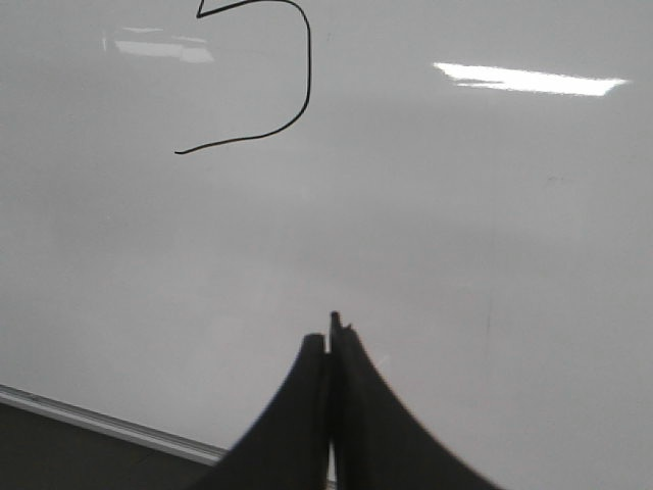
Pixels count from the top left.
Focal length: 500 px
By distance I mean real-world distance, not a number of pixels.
Q: If I drew a straight line from the spot at pixel (571, 455) to the spot at pixel (82, 196), how long would it be?
A: 37.7cm
Q: The spot at pixel (321, 147) is how far from the camera?
A: 32.0cm
Q: Distance from camera: which is greater, the spot at pixel (79, 18) or the spot at pixel (210, 460)?
A: the spot at pixel (210, 460)
Q: Identify the one closer to the camera: the spot at pixel (571, 455) or the spot at pixel (82, 196).
A: the spot at pixel (571, 455)
Q: i need the depth for the spot at pixel (30, 118)
A: 37.5cm
Q: For this image, is the spot at pixel (320, 190) less than 10cm away from the camera? True or false?
A: false
Q: how far the spot at pixel (320, 190) from the spot at pixel (79, 18)
A: 20.4cm
